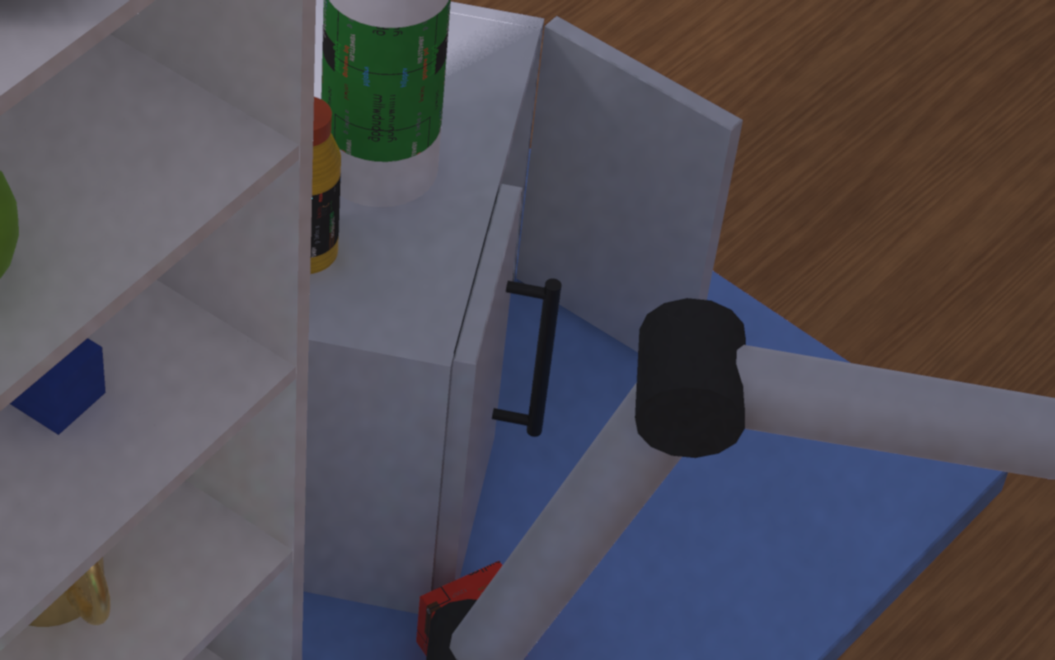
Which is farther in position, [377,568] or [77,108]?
[377,568]

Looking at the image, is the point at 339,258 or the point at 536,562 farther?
the point at 339,258

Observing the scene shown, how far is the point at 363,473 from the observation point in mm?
1556

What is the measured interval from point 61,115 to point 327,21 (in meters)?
0.283

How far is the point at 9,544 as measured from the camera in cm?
124.6

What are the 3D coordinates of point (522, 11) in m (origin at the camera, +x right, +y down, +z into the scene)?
(-0.007, -0.443, 3.419)

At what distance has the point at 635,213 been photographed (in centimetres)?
173.4

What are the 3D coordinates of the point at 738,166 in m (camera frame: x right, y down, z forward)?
(0.278, -0.216, 3.248)

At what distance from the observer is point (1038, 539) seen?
2872 millimetres

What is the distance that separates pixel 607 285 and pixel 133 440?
0.579m

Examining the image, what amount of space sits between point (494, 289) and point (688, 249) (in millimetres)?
251

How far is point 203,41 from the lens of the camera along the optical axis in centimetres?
121.1

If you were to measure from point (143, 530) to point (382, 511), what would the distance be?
0.179 m

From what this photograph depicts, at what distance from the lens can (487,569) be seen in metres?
1.621

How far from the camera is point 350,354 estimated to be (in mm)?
1474

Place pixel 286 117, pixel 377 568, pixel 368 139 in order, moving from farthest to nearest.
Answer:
1. pixel 377 568
2. pixel 368 139
3. pixel 286 117

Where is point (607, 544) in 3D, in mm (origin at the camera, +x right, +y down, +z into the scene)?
(45, 121, 1382)

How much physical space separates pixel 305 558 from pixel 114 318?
0.333 m

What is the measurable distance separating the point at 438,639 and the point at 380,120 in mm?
319

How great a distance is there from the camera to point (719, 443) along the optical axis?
1.287 m

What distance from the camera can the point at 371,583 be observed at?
5.388 ft

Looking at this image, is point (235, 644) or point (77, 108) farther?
point (235, 644)

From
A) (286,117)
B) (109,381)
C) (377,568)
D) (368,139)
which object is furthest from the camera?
(377,568)
